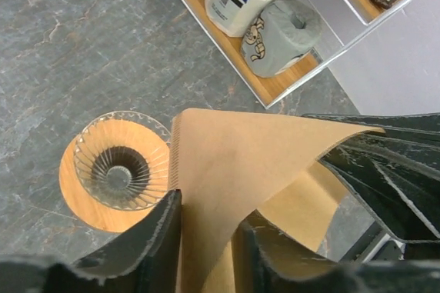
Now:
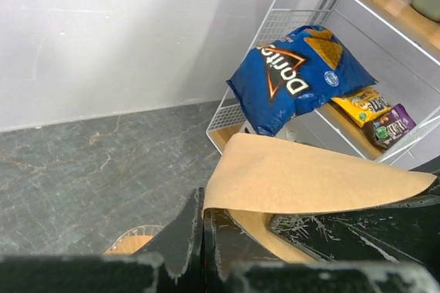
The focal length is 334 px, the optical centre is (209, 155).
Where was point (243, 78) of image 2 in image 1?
out of view
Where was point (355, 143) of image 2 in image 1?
[351, 0]
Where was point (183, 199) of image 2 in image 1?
[153, 70]
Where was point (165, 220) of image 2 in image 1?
[134, 95]
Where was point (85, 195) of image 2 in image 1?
[36, 72]
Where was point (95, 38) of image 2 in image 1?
out of view
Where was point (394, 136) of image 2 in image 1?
out of view
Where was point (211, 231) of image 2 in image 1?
on the gripper
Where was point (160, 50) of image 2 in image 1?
out of view
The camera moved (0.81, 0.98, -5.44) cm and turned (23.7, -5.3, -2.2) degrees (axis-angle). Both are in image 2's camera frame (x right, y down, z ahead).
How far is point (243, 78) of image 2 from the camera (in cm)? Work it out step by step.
Match in image 1: out of view, so can't triangulate
Estimated depth ≈ 60.5 cm
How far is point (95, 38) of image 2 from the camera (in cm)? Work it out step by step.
Match in image 1: out of view, so can't triangulate
Estimated depth ≈ 56.7 cm
